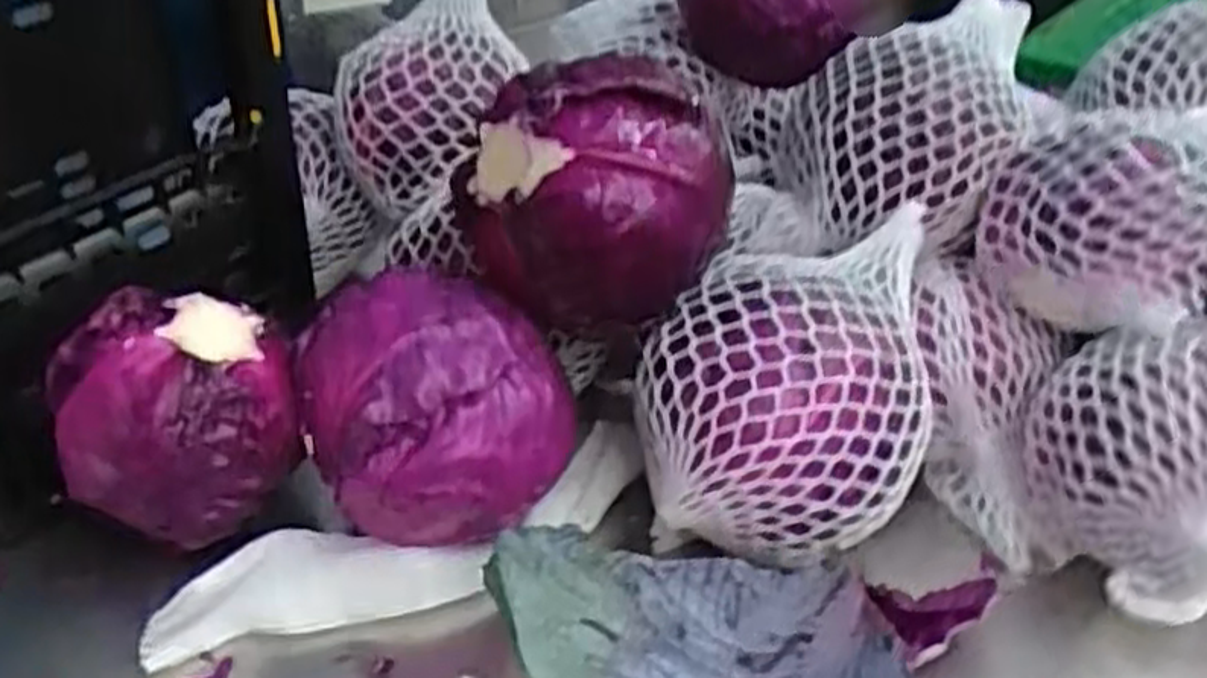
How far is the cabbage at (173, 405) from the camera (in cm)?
52.3
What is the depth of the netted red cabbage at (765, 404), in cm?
52.2
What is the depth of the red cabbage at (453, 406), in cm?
52.0
